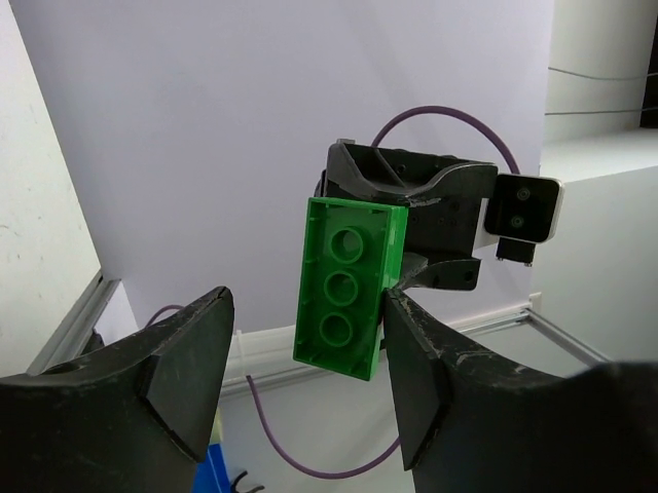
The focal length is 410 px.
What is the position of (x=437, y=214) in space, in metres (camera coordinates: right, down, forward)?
(0.072, -0.022, 0.249)

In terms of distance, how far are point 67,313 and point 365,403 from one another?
73.0 cm

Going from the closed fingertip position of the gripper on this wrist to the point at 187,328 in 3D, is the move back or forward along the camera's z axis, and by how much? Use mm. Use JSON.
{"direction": "back", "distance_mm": 50}

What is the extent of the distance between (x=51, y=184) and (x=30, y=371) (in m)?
0.271

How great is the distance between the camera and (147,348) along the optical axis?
0.282 ft

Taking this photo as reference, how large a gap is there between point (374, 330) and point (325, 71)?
0.687m

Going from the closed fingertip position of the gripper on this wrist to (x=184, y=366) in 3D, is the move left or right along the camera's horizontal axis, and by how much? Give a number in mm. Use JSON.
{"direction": "left", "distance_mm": 27}

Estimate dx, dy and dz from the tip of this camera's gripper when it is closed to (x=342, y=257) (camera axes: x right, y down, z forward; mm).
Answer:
(13, -14, 0)

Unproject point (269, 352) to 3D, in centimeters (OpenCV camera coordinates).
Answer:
(-7.2, 14.3, 56.3)

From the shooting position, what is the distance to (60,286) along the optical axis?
53.2cm

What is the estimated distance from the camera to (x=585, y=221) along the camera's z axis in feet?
3.695

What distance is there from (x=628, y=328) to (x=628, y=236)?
342 mm

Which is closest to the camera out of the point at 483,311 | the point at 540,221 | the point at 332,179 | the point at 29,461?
the point at 29,461

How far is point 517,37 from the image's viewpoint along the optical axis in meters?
0.802

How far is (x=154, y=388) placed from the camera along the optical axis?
79 mm

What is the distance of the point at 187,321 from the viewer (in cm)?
10.3

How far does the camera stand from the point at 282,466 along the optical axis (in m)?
1.114

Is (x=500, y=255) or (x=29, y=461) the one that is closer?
(x=29, y=461)

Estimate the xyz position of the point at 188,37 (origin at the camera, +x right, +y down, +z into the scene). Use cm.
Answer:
(-22.1, -35.5, 66.6)

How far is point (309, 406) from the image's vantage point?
3.235ft

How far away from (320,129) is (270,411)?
658 mm

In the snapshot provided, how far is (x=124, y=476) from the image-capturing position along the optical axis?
0.072m

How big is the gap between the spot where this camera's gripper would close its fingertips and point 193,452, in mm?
65

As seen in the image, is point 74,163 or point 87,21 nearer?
point 87,21

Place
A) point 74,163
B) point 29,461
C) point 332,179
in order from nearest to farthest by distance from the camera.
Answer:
point 29,461, point 332,179, point 74,163

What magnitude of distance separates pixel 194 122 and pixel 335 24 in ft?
1.003

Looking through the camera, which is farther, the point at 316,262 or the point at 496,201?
the point at 496,201
